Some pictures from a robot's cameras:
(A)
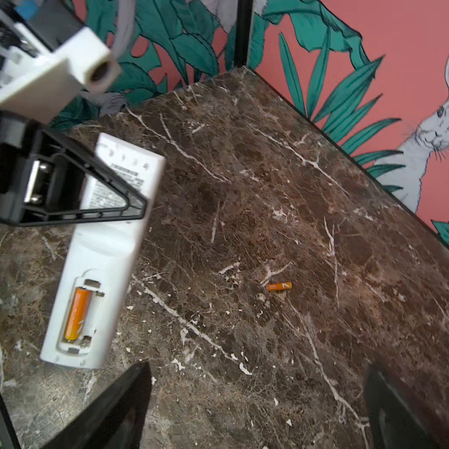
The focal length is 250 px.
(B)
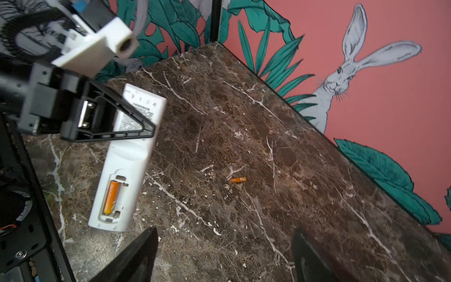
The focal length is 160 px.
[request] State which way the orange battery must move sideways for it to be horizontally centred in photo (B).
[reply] Right
